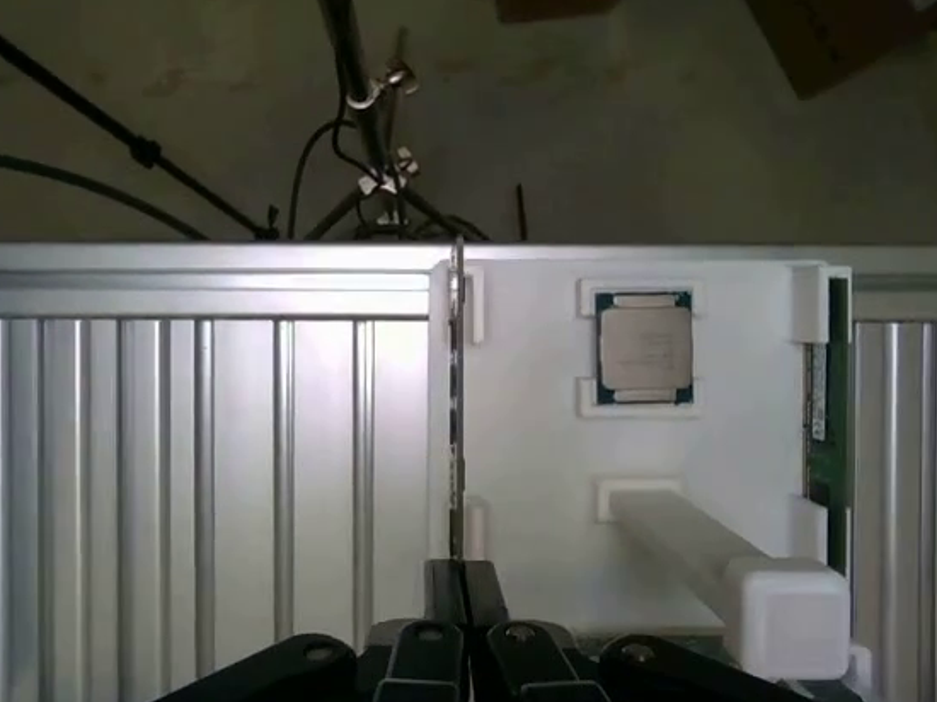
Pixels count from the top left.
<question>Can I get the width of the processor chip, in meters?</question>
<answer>0.044 m</answer>
